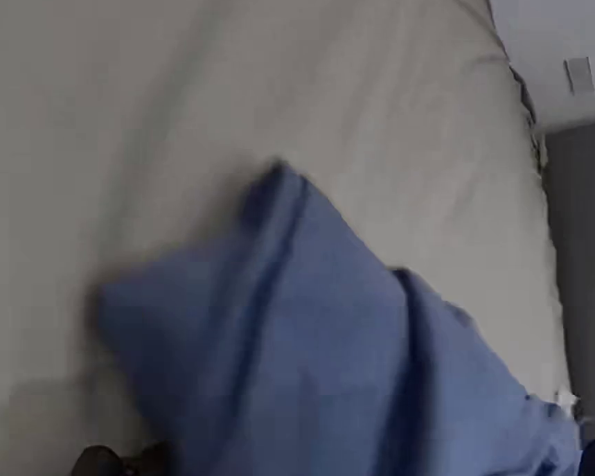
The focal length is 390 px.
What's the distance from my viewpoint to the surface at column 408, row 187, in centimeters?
~24.8cm
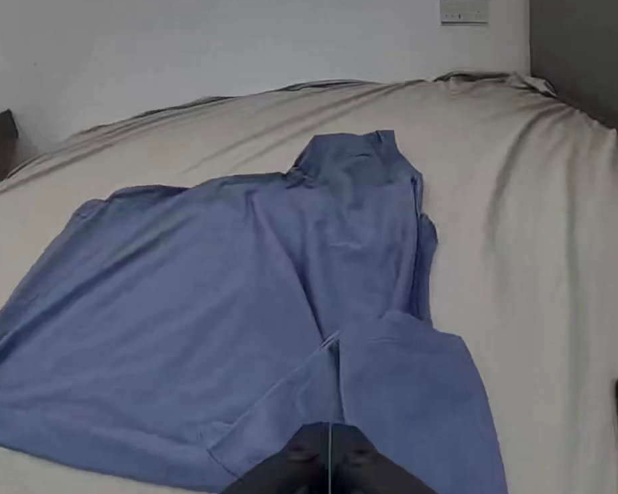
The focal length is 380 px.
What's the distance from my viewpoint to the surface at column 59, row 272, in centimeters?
~49.0cm
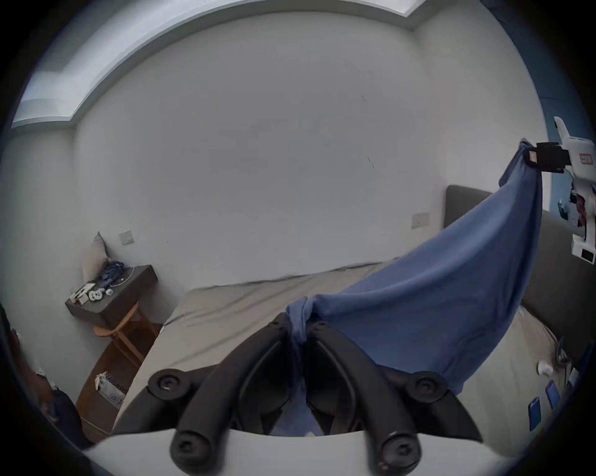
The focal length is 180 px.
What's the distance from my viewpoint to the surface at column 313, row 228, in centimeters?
~103.1cm
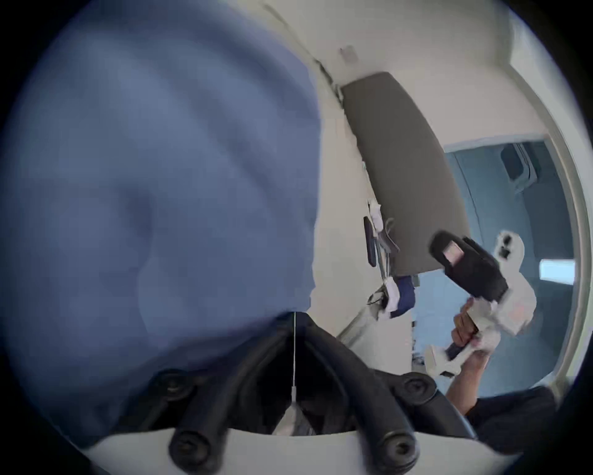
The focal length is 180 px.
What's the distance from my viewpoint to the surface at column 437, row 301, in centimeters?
~217.7cm
